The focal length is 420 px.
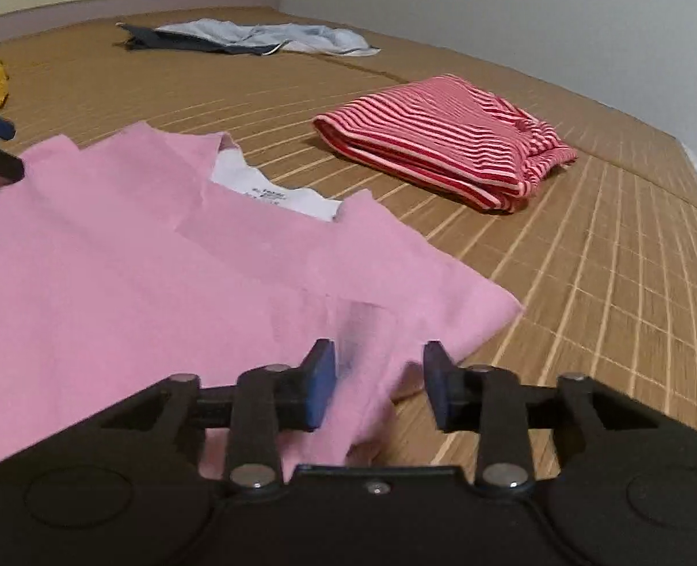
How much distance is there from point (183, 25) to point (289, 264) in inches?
39.39

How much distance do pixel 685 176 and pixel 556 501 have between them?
0.942 meters

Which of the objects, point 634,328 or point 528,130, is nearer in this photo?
point 634,328

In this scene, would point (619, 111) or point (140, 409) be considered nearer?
point (140, 409)

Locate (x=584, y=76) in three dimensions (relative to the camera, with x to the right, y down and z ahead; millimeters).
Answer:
(860, -747, 1271)

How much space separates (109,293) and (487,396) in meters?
0.194

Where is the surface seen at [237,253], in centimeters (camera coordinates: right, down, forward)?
(-6.3, -1.6, 23.9)

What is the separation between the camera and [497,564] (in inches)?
1.62

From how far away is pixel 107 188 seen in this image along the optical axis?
276 millimetres

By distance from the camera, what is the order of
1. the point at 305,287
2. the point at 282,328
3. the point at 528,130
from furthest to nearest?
the point at 528,130 > the point at 305,287 > the point at 282,328

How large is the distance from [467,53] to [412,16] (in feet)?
0.978

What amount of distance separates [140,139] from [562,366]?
14.46 inches

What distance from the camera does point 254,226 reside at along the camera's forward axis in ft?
0.857

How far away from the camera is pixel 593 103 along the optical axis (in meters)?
1.186

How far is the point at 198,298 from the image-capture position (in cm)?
20.6

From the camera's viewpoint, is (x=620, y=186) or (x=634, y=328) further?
(x=620, y=186)

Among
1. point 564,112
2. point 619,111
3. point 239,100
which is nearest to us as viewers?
point 239,100

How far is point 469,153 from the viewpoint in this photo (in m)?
0.371

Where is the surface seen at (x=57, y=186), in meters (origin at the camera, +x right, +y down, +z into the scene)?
(-0.222, -0.068, 0.266)

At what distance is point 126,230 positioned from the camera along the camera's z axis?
24.3 centimetres

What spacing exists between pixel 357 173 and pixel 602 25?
142.9cm

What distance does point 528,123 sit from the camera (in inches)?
16.83

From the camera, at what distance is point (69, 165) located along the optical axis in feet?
0.944
